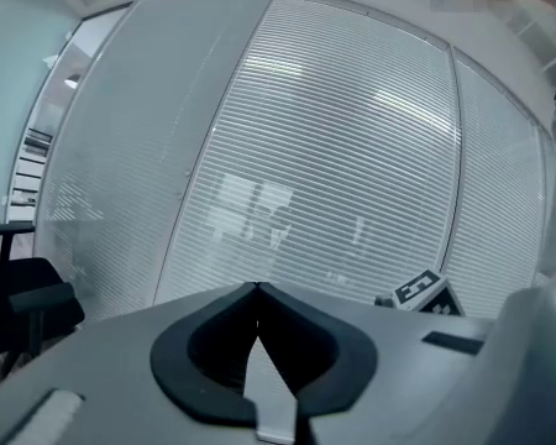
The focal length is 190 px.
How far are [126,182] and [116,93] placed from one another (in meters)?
0.562

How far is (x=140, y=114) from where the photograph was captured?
0.654 metres

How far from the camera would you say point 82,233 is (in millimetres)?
688

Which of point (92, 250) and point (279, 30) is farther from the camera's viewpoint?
point (92, 250)

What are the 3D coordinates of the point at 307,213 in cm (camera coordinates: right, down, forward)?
(10.6, -3.3, 67.9)

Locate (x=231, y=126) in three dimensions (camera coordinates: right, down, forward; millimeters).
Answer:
(-180, -381, 662)

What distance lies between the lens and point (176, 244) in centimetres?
68.6

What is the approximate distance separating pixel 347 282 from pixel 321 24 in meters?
1.212

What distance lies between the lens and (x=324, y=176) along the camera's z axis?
0.674 m

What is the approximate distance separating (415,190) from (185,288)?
1.005 m

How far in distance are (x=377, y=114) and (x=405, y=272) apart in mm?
647

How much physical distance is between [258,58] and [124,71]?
32.18 inches

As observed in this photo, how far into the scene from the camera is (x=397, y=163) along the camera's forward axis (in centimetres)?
67.2

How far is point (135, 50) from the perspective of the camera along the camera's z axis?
0.623 m

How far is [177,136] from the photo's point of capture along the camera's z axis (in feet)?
2.176

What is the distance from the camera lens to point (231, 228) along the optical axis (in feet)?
2.242

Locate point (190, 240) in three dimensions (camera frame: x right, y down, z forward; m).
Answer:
(-0.338, 0.078, 0.686)

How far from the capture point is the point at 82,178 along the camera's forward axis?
26.35 inches

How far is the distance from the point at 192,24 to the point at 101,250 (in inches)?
52.99
